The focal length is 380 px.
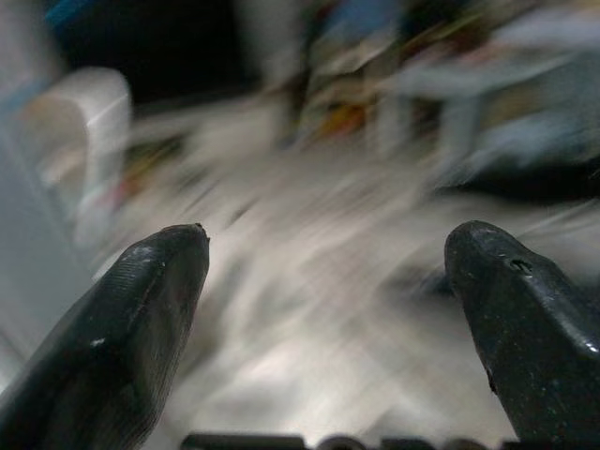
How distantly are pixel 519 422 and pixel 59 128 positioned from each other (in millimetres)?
1079

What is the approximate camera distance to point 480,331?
8.3cm

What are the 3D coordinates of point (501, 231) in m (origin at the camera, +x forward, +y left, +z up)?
(0.091, -0.047, -0.002)

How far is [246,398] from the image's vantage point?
0.910 m

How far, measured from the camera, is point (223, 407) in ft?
2.948

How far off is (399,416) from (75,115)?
1.005 meters

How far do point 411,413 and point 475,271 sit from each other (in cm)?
88.4

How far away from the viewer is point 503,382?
0.075 meters

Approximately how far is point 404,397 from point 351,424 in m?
0.139

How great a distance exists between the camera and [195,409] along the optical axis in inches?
35.47

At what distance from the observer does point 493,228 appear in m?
0.092

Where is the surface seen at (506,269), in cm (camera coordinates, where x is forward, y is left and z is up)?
(7.5, -4.0, -0.9)

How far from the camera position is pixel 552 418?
0.210 feet

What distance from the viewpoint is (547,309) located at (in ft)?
0.211

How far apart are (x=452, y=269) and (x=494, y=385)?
1.19 inches

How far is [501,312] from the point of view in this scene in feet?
0.248

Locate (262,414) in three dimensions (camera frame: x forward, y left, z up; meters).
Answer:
(0.875, 0.095, -0.439)
